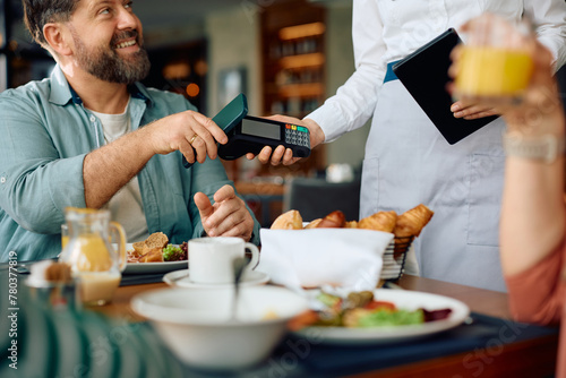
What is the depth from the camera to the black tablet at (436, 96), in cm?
129.5
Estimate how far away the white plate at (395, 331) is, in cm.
65.8
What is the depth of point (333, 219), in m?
0.994
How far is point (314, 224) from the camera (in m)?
1.054
